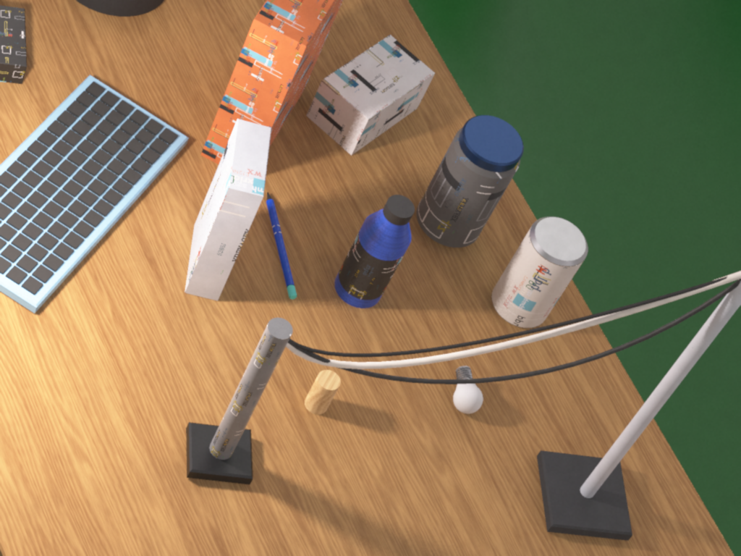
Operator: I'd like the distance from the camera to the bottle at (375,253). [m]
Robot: around 2.10 metres
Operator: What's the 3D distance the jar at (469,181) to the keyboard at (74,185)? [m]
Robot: around 0.42 metres
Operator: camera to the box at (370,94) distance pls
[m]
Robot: around 2.28 metres
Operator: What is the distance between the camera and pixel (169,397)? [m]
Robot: around 2.02 metres
